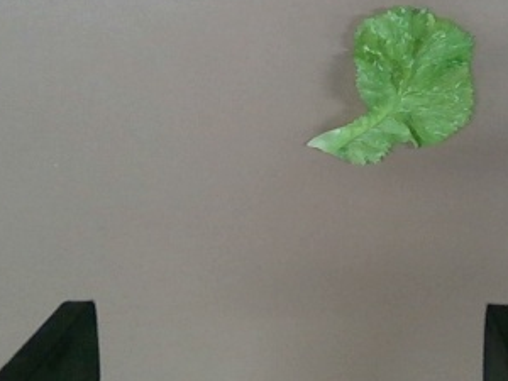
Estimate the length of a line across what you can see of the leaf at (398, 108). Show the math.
True size ≈ 14.2 cm
Edges: (376, 161), (437, 18)
Size in the image = √((437 - 376)² + (161 - 18)²) = 155 px
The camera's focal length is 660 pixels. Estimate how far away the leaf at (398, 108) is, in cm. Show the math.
Distance from the camera = focal length × true size / size in the image = 660 × 14.2 / 155 = 60.5 cm
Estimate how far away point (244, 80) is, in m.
0.59
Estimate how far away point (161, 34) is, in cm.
58.4
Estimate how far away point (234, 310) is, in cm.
63.4
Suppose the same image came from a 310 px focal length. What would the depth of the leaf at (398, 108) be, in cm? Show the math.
Distance from the camera = focal length × true size / size in the image = 310 × 14.2 / 155 = 28.4 cm
